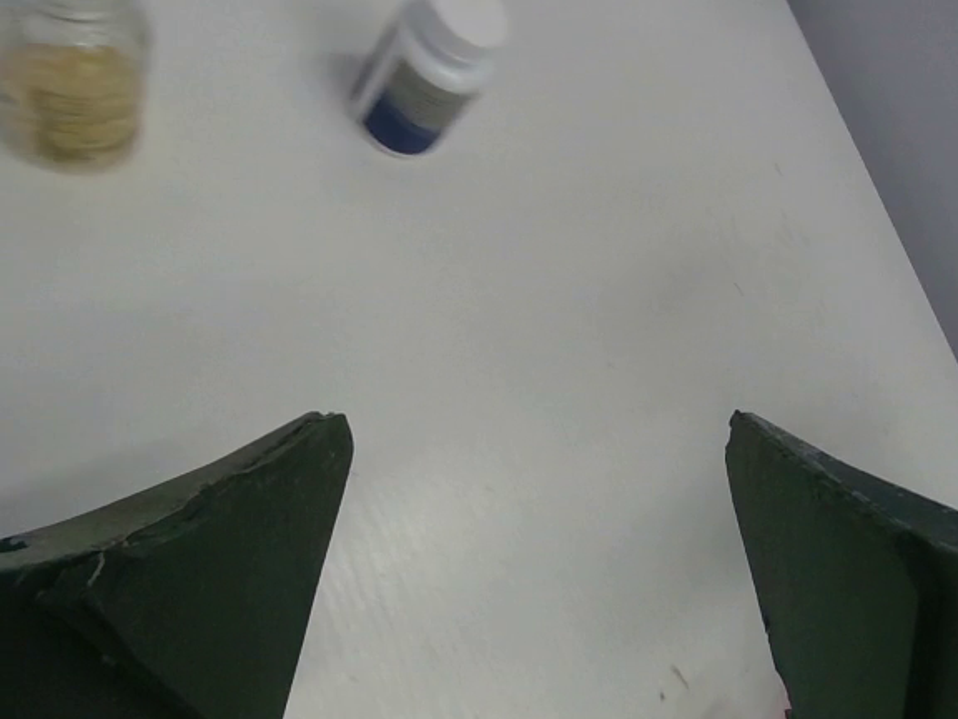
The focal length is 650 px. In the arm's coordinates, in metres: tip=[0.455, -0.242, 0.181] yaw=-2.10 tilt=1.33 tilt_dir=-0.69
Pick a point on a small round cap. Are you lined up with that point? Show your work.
Small round cap: at (459, 15)
Spot straight below the gripper: (321, 512)
Offset right in the image ~ 0.002 m
Offset up in the image ~ 0.193 m
Image right, in the arm's axes = (cos(yaw), sin(yaw)) = (cos(-2.10), sin(-2.10)) = (-0.505, -0.863)
Image up, in the arm's axes = (-sin(yaw), cos(yaw)) = (0.863, -0.505)
Move = offset right * image right + offset up * image up = 0.002 * (-0.505, -0.863) + 0.193 * (0.863, -0.505) = (0.166, -0.099) m
New position = tip + move = (0.455, -0.242) + (0.166, -0.099) = (0.621, -0.341) m
Length of the move = sqrt(0.166**2 + (-0.099)**2) = 0.193 m
Lined up (within 0.02 m)? 0.193 >= 0.02, so no
